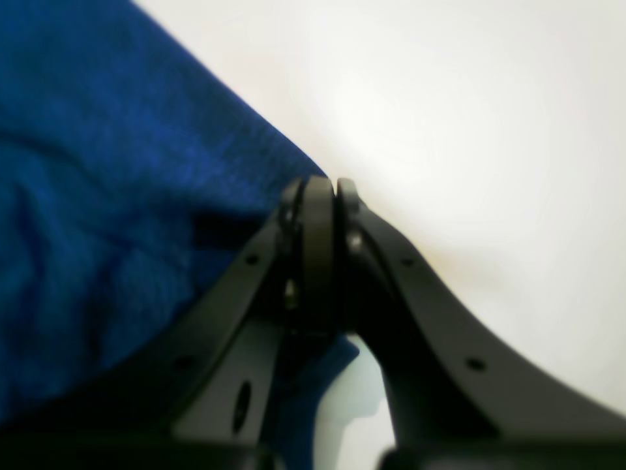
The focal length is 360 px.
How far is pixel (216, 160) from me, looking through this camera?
117mm.

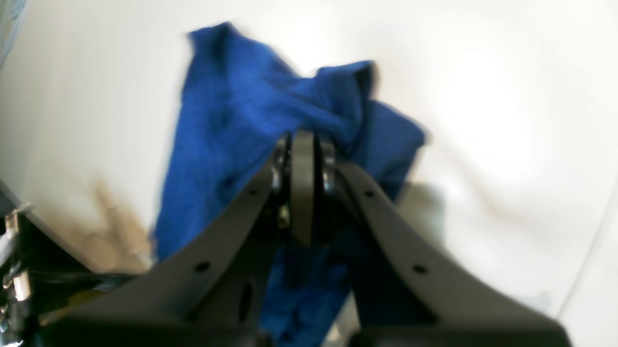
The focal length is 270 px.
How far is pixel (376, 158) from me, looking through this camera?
141mm.

